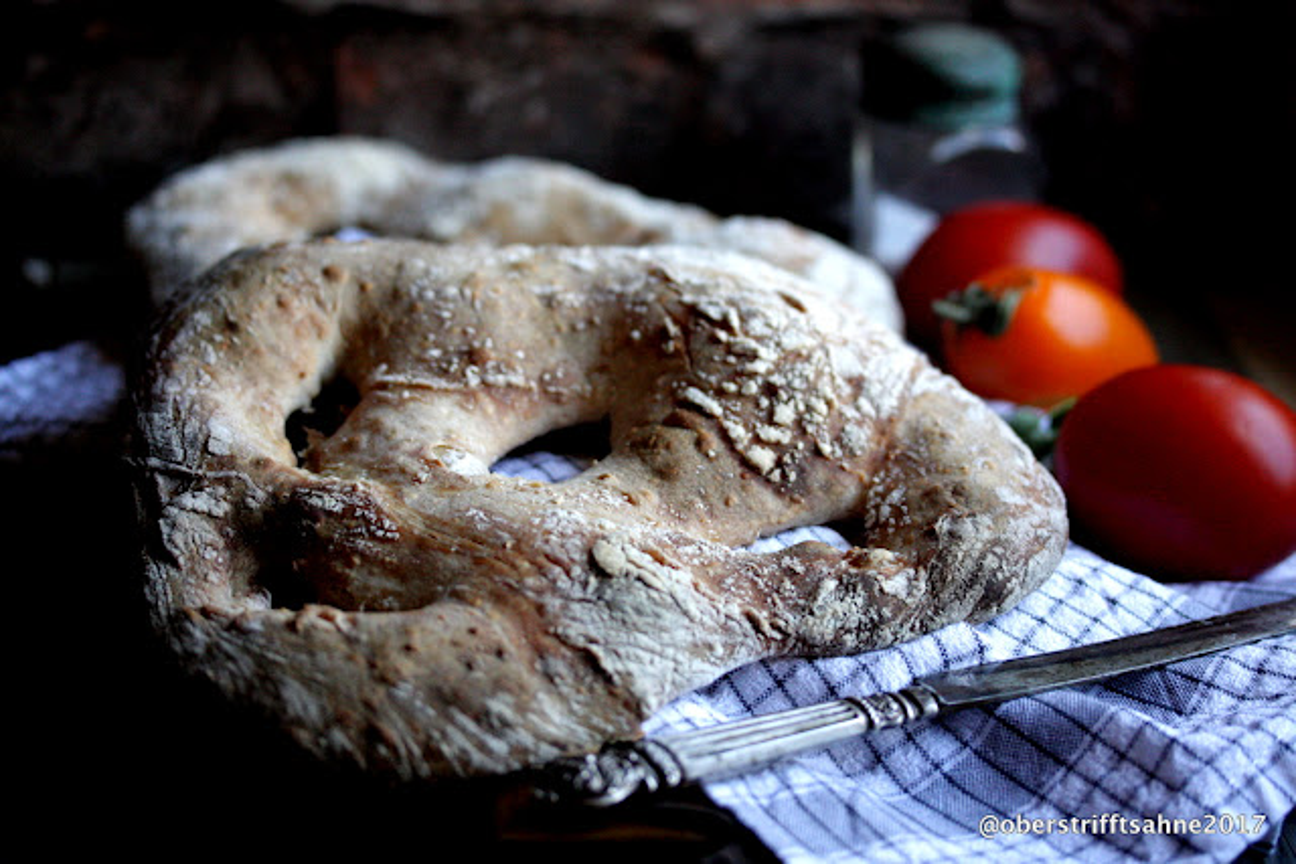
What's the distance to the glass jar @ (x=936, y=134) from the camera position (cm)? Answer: roughly 58.7 cm
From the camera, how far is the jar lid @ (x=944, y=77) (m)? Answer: roughly 0.559 m
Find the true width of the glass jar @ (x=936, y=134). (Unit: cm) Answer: roughly 7.0 cm
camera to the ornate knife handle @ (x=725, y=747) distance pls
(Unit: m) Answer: roughly 0.359 m
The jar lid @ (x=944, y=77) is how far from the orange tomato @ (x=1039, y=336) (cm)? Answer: roughly 10.1 cm
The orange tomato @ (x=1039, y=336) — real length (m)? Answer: roughly 0.066 m
